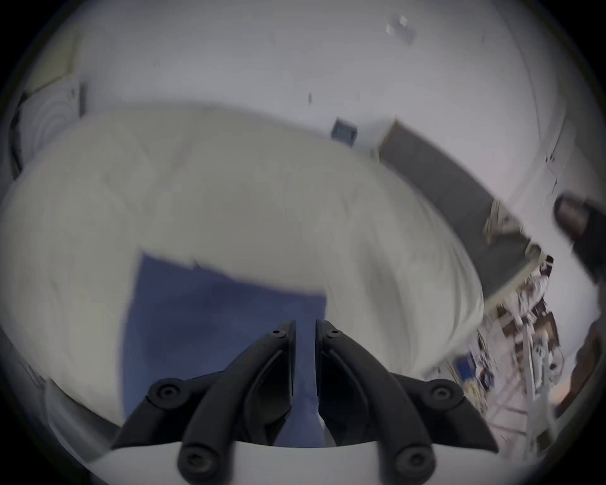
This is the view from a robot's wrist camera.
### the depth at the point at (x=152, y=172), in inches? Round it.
Around 10 inches

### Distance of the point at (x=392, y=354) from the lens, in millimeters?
Around 236 millimeters

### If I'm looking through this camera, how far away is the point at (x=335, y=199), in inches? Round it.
Around 17 inches

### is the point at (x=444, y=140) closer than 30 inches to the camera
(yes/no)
No

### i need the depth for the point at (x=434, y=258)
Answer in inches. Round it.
Around 18 inches

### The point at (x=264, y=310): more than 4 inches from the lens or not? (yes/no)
Yes

